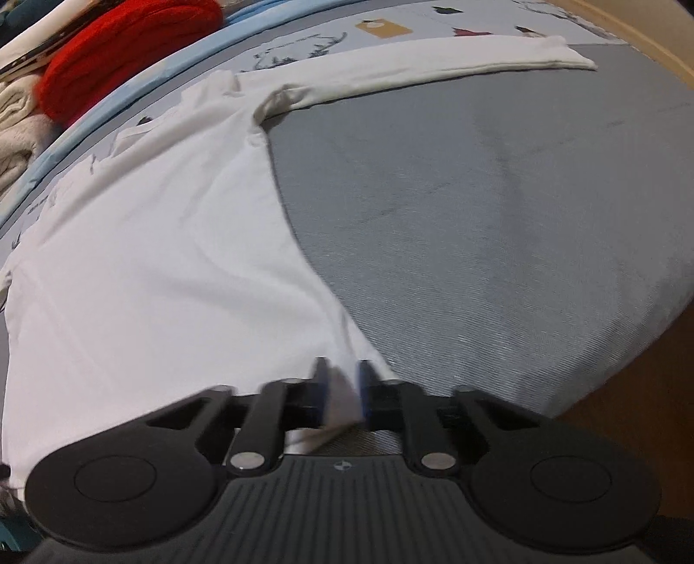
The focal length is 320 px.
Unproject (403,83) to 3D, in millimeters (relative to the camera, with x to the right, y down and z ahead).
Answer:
(66, -230, 302)

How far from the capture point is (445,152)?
0.238m

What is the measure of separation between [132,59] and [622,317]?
1053 mm

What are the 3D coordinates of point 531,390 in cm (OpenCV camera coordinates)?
(10.0, 5.3, 14.6)

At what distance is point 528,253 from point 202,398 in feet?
0.639

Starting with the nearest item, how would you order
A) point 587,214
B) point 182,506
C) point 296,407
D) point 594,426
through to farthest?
point 182,506
point 296,407
point 594,426
point 587,214

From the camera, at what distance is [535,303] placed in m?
0.167

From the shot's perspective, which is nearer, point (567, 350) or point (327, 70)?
point (567, 350)

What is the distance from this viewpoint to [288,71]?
37.2 cm

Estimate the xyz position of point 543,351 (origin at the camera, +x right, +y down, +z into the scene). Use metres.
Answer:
(0.111, 0.034, 0.154)

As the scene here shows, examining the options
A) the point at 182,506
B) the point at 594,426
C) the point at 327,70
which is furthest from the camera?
the point at 327,70

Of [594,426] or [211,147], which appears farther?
[211,147]

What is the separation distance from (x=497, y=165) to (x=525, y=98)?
132 millimetres

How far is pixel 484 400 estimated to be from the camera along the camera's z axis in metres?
0.080

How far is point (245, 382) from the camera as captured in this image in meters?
0.163

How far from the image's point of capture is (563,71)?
0.280m

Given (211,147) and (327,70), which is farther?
(327,70)

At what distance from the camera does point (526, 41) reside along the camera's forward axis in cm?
33.1

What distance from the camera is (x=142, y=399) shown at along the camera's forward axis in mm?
191

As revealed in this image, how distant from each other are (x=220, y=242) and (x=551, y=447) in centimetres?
24.4

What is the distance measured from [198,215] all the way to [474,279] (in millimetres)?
228

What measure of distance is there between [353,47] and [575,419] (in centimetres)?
50.9

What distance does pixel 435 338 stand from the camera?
17.3 cm
